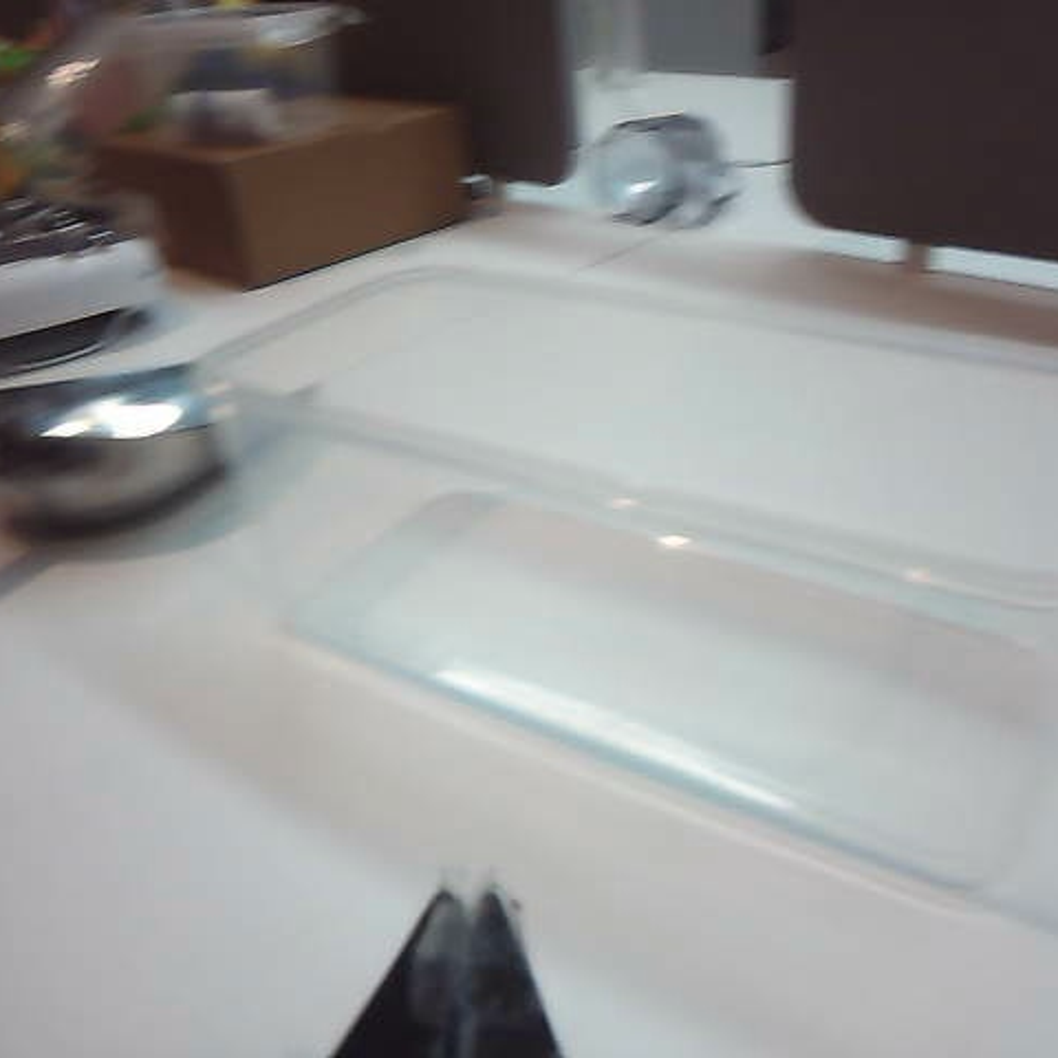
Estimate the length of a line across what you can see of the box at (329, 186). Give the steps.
Actual span ≈ 24.7 cm
Edges: (161, 216), (465, 163)
Span in the image = sqrt((465 - 161)^2 + (216 - 163)^2) = 309 px
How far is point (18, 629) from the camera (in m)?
0.39
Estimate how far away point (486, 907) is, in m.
0.27
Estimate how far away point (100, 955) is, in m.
0.26
